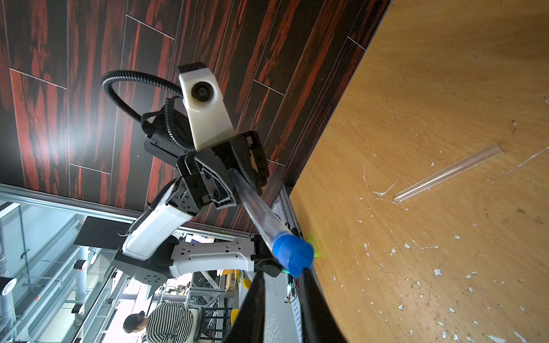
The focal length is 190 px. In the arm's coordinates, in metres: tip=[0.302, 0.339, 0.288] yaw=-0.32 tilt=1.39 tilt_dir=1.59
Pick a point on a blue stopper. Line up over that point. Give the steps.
Blue stopper: at (293, 255)
Going straight down, the gripper lands at: (522, 319)
Error right in the image: about 0.005 m, ignoring height (the point only appears left of the landing spot because of the viewpoint)
Error up in the image: about 0.010 m
Image right, in the arm's axes = (cos(yaw), sin(yaw)) = (cos(-0.32), sin(-0.32)) = (0.949, -0.315)
Image up, in the arm's axes = (-sin(yaw), cos(yaw)) = (0.315, 0.949)
Move = error right * image right + error up * image up = 0.005 * (0.949, -0.315) + 0.010 * (0.315, 0.949) = (0.008, 0.008) m
Target = tip + move = (0.302, 0.339) + (0.008, 0.008) = (0.310, 0.347) m
Length of the move = sqrt(0.008^2 + 0.008^2) = 0.011 m
Lined up to begin with (within 0.02 m)? 0.011 < 0.02, so yes
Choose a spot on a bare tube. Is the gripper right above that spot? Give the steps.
Bare tube: at (448, 173)
Going straight down, the gripper lands at: (522, 319)
Error right in the image: about 0.022 m, ignoring height (the point only appears left of the landing spot because of the viewpoint)
Error up in the image: about 0.163 m
Image right, in the arm's axes = (cos(yaw), sin(yaw)) = (cos(-0.32), sin(-0.32)) = (0.949, -0.315)
Image up, in the arm's axes = (-sin(yaw), cos(yaw)) = (0.315, 0.949)
Move = error right * image right + error up * image up = 0.022 * (0.949, -0.315) + 0.163 * (0.315, 0.949) = (0.072, 0.148) m
Target = tip + move = (0.302, 0.339) + (0.072, 0.148) = (0.374, 0.487) m
Length of the move = sqrt(0.072^2 + 0.148^2) = 0.165 m
Lined up (within 0.02 m)? 0.165 >= 0.02, so no
